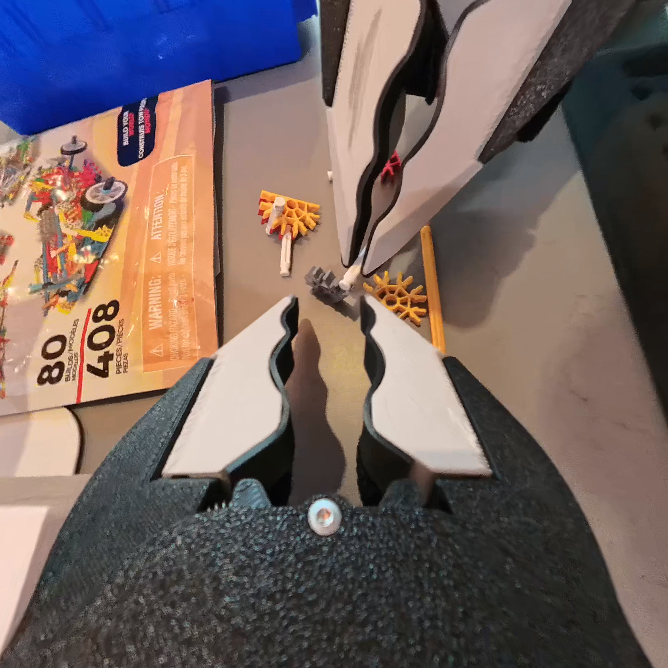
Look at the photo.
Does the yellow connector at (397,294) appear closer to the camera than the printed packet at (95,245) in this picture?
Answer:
Yes.
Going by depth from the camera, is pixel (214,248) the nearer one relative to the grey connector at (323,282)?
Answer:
No.
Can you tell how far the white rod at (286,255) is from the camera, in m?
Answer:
The white rod at (286,255) sits about 0.179 m away.
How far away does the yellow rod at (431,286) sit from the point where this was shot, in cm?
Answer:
The depth is 16.2 cm.
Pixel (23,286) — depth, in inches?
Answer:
It's roughly 7.9 in from the lens.
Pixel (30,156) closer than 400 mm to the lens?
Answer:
Yes.
